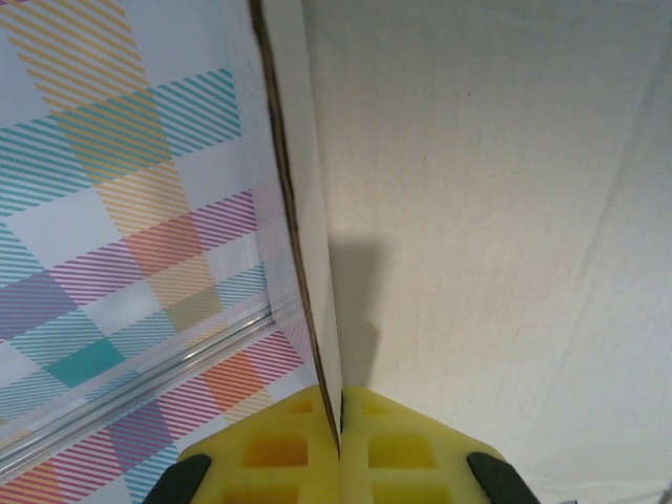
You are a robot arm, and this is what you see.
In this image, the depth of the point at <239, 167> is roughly 20.6 inches.
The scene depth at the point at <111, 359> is 25.9 inches.
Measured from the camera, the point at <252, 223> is 24.2 inches away.
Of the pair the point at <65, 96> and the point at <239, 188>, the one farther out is the point at <239, 188>.
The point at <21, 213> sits 16.1 inches from the camera.
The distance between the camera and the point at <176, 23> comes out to 14.4 inches.
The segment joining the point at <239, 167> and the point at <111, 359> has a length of 15.3 inches.
